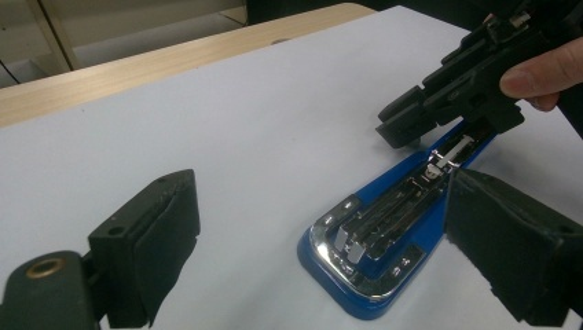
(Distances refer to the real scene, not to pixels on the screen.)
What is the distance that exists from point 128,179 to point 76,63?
129.2cm

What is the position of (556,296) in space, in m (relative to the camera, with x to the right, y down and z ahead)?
(0.056, 0.028, 0.063)

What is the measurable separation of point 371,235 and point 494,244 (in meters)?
0.071

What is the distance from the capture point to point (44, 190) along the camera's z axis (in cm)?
18.5

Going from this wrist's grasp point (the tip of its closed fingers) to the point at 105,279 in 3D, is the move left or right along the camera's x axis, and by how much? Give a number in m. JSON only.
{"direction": "left", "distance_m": 0.049}

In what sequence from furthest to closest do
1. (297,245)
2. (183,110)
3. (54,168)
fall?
(183,110)
(54,168)
(297,245)

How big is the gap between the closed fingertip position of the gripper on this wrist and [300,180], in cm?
9.8

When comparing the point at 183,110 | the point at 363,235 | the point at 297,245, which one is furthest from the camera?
the point at 183,110

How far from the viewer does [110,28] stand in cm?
121.2

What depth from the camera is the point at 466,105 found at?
7.47 inches

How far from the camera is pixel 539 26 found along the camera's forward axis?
0.165 meters

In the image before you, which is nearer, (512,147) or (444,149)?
(444,149)

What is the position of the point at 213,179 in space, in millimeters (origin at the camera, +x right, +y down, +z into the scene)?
(-53, 10, 205)

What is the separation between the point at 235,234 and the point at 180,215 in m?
0.099

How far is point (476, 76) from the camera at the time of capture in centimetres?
18.3

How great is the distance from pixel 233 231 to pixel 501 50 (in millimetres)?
195

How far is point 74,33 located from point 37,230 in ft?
4.255

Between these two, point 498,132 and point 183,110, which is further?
point 183,110

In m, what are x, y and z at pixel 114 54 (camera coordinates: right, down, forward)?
(-0.763, -0.479, 1.277)

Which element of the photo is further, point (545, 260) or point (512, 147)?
point (512, 147)

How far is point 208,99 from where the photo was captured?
0.881 feet

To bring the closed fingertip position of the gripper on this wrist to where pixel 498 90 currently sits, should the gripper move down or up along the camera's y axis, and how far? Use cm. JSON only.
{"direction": "up", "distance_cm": 5.4}

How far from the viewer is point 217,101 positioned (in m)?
0.269

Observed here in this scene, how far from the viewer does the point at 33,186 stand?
187 millimetres

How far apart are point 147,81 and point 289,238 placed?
0.248 meters

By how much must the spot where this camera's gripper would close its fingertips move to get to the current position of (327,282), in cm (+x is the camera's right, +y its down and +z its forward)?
(0.9, 5.3, 4.1)

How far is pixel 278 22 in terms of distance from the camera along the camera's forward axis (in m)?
0.461
